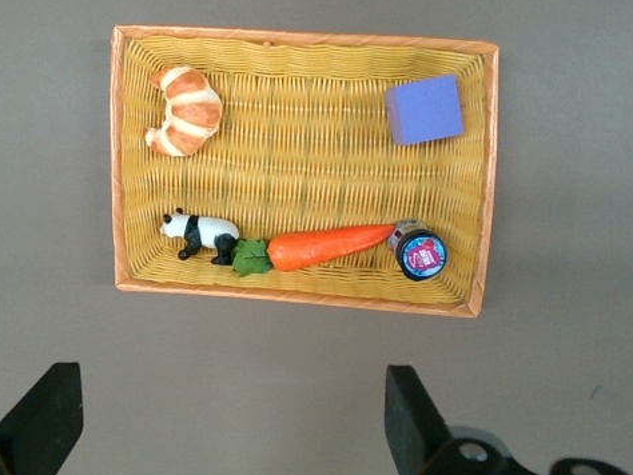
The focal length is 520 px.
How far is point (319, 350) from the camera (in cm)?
62.5
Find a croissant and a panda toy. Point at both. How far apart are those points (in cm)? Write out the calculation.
Croissant: pixel (195, 107), depth ≈ 55.4 cm
Panda toy: pixel (200, 231), depth ≈ 58.7 cm
Offset in the image plane ≈ 13.5 cm
Depth offset = 58.7 - 55.4 = 3.3 cm
Distance = √(offset in the image plane² + depth offset²) = √(13.5² + 3.3²) = 13.9 cm
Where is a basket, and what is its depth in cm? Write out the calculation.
Pixel: (302, 158)
Opposite edges: (112, 161), (493, 179)
Size in pixels = √((493 - 112)² + (179 - 161)²) = 381 px
Actual size ≈ 39.9 cm
Distance = focal length · actual size / size in pixels = 520 · 39.9 / 381 = 54.5 cm
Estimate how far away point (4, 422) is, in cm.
11.7
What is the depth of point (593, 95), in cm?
56.9
